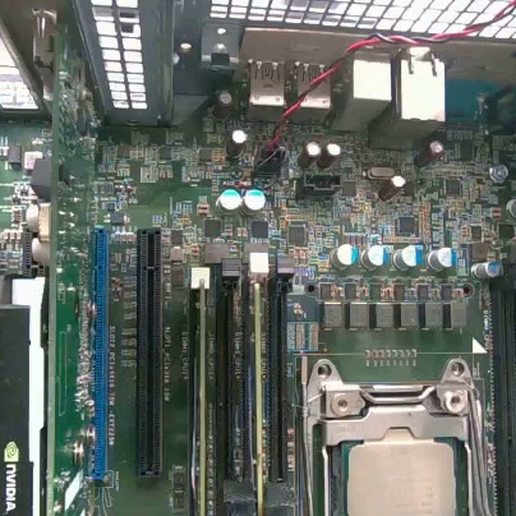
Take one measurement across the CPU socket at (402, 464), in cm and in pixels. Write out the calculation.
Real span ≈ 7.4 cm
Edges: (304, 464), (487, 464)
Span in the image = 487 - 304 = 183 px
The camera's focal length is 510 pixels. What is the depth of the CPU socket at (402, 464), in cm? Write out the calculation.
Depth = focal length · real span / span in the image = 510 · 7.4 / 183 = 20.6 cm
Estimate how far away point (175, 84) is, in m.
0.192
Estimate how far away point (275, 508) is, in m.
0.144
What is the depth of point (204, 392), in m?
0.192
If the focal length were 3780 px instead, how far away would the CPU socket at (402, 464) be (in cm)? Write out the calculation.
Depth = focal length · real span / span in the image = 3780 · 7.4 / 183 = 152.9 cm
